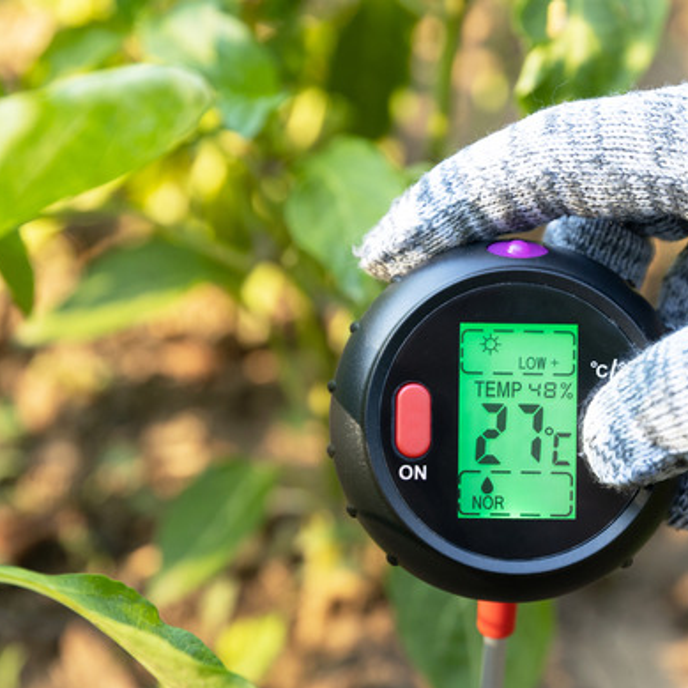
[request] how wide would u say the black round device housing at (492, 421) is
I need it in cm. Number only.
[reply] 7.2
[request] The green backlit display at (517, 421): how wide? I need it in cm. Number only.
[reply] 2.5
